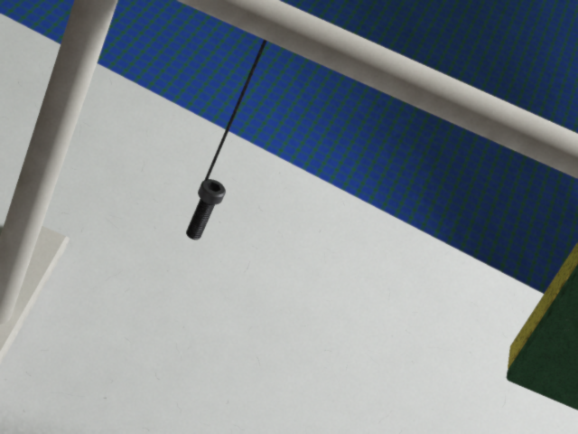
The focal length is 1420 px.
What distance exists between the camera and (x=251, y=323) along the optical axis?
83.6cm

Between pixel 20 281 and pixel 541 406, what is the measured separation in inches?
13.23

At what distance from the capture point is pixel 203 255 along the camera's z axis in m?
0.865

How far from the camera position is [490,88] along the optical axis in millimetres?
2755

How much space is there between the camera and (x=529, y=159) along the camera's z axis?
8.576 ft

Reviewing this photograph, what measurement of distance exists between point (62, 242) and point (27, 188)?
12.6 cm

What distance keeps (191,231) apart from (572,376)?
7.62 inches

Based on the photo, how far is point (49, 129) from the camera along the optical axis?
2.183ft

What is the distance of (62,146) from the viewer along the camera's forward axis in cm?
67.4

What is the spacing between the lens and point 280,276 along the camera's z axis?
876 mm

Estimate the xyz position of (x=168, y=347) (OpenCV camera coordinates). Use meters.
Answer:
(-0.068, 0.073, 0.797)

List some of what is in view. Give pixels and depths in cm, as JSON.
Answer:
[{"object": "bolt", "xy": [205, 206], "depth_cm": 67.6}]

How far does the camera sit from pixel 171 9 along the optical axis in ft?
8.387

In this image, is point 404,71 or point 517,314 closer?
point 404,71

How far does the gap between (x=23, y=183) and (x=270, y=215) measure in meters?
0.256

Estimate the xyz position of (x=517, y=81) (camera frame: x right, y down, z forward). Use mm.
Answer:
(451, -267, 2810)

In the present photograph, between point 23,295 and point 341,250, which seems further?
point 341,250

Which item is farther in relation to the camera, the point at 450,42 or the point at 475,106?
the point at 450,42
